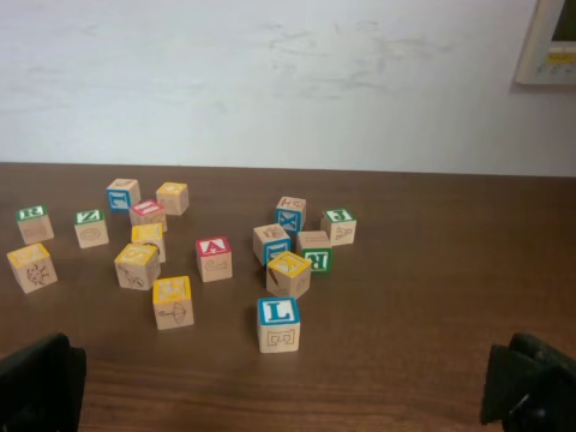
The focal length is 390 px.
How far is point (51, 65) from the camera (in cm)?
56.1
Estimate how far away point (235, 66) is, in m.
0.554
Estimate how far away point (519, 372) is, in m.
0.079
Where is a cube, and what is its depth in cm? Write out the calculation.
Position in the image: (276, 310)
Opposite edges: (278, 298), (278, 352)
Span in pixels = 352 - 298 = 54 px
Physical span ~ 4.2 cm
Depth = focal length * physical span / span in pixels = 390 * 4.2 / 54 = 30.3 cm
